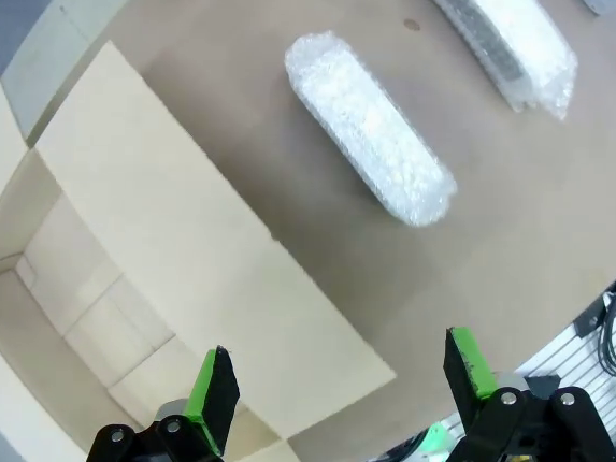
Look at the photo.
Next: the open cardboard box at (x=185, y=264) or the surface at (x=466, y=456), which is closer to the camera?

Of the open cardboard box at (x=185, y=264) and the surface at (x=466, y=456), the camera is closer to the surface at (x=466, y=456).

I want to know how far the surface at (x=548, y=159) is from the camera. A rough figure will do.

Along the camera's viewing axis, the surface at (x=548, y=159) is 13 inches out.

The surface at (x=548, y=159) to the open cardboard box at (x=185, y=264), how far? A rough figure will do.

Taking depth into account, the surface at (x=548, y=159) and the open cardboard box at (x=185, y=264) are 14 inches apart.

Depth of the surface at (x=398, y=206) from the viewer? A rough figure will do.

Relative to the camera, the surface at (x=398, y=206) sits at a depth of 11 inches.

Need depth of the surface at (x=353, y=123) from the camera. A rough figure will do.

From the lens, the surface at (x=353, y=123) is about 11 inches away.

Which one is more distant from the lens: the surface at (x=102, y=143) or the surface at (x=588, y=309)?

In this photo, of the surface at (x=102, y=143) and the surface at (x=588, y=309), the more distant one is the surface at (x=588, y=309).

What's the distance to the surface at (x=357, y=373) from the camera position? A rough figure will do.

The photo places the surface at (x=357, y=373) at a depth of 11 inches.

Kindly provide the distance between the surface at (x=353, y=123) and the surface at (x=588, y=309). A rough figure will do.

The distance of the surface at (x=353, y=123) from the surface at (x=588, y=309) is about 19 inches.

